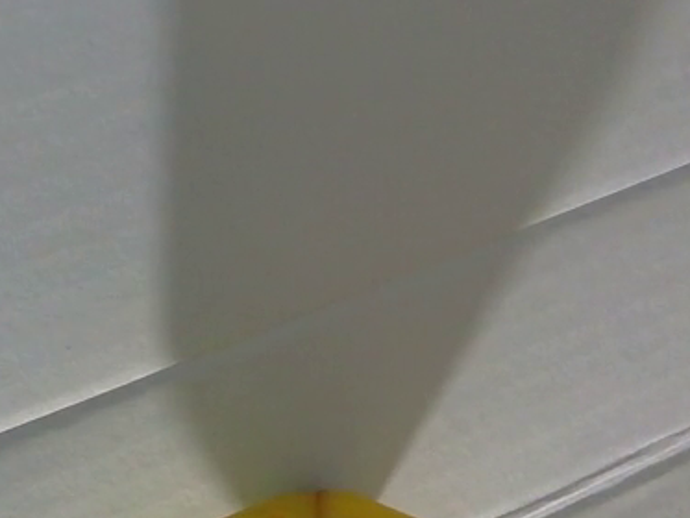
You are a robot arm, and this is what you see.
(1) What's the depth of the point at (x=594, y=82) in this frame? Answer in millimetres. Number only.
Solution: 94
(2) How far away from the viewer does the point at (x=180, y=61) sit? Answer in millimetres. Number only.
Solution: 80
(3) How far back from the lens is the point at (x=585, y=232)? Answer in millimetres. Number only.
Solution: 98
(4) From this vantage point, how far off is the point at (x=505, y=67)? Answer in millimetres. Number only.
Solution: 91
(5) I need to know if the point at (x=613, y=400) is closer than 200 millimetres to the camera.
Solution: yep
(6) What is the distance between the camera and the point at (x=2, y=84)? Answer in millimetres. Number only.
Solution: 76
